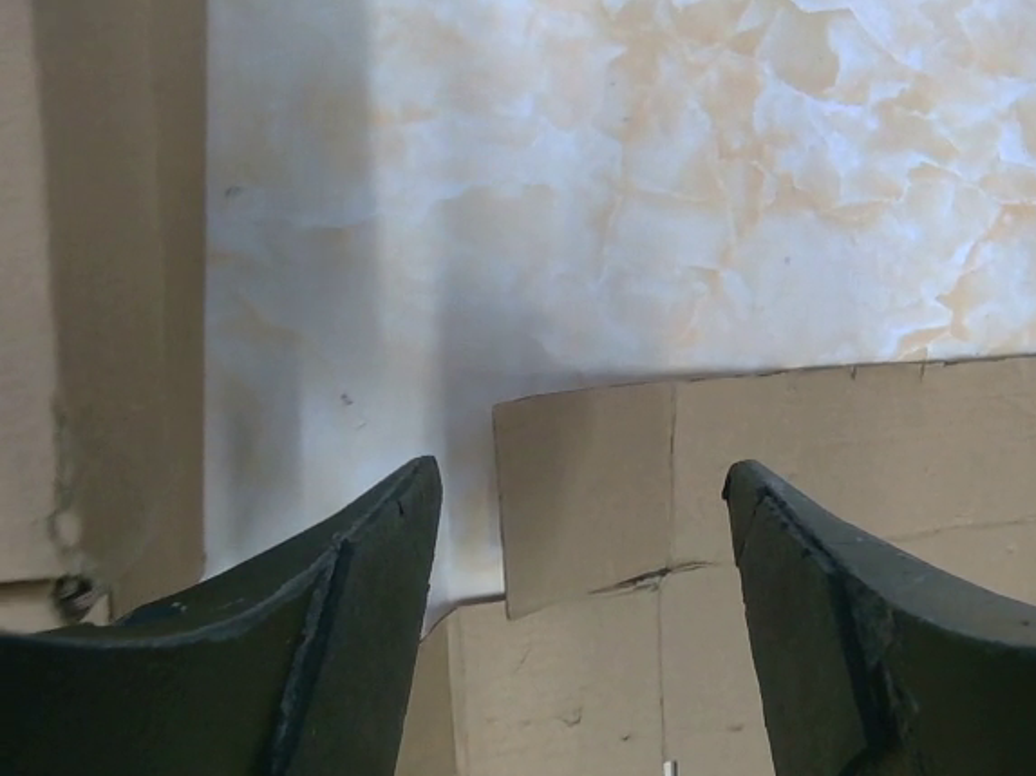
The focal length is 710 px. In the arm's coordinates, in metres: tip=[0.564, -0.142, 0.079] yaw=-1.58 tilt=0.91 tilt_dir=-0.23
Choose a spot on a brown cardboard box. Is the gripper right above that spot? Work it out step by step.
Brown cardboard box: at (102, 33)
Where the gripper would land: (548, 458)
Offset right in the image ≈ -0.083 m
Offset up in the image ≈ 0.072 m
Image right, in the arm's axes = (cos(yaw), sin(yaw)) = (cos(-1.58), sin(-1.58)) = (-0.009, -1.000)
Image up, in the arm's axes = (-sin(yaw), cos(yaw)) = (1.000, -0.009)
Move = offset right · image right + offset up · image up = -0.083 · (-0.009, -1.000) + 0.072 · (1.000, -0.009) = (0.073, 0.082) m
Goal = tip + move = (0.564, -0.142) + (0.073, 0.082) = (0.637, -0.060) m
Length of the move = √(0.073² + 0.082²) = 0.110 m
Lined up (within 0.02 m)? 0.110 ≥ 0.02, so no
